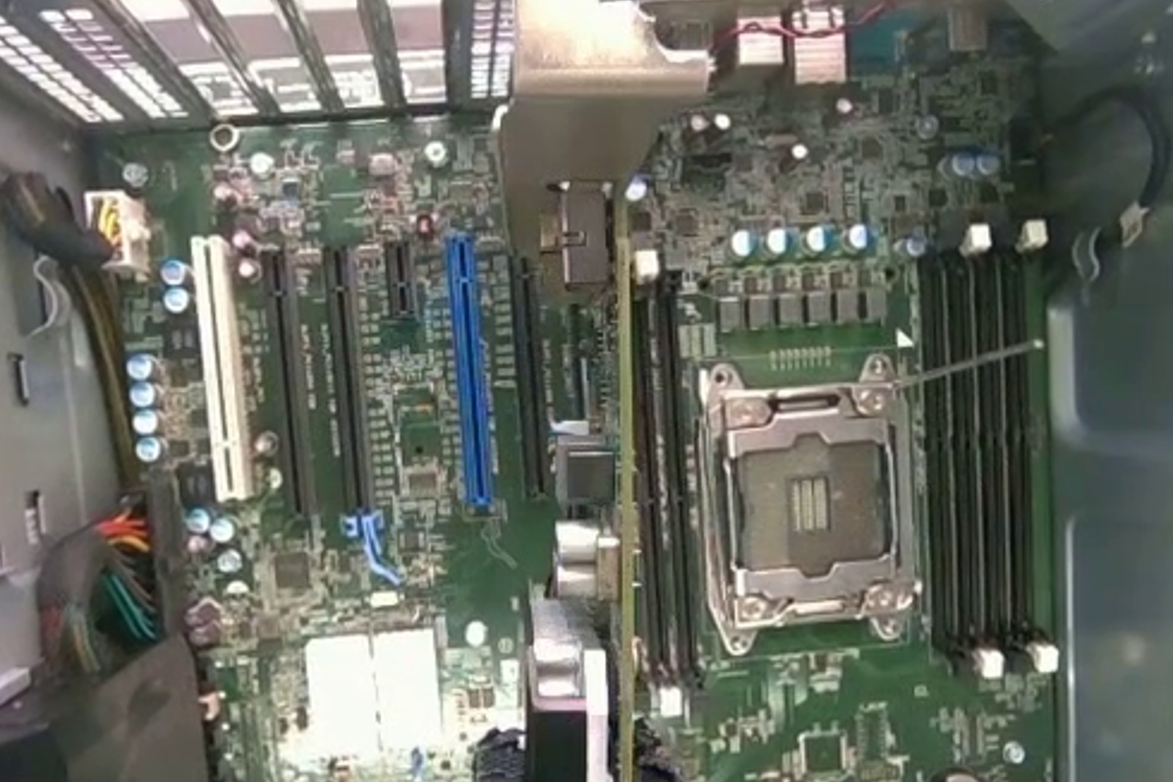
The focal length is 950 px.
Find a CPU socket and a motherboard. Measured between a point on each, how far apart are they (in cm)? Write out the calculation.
CPU socket: at (807, 517), depth ~ 33.3 cm
Motherboard: at (381, 414), depth ~ 32.3 cm
Difference across the image ~ 15.3 cm
Depth difference = 33.3 - 32.3 = 1.0 cm
Total distance = sqrt(difference across the image**2 + depth difference**2) = sqrt(15.3**2 + 1.0**2) = 15.3 cm
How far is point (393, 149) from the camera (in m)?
0.32
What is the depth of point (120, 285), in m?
0.31
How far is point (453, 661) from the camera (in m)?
0.33
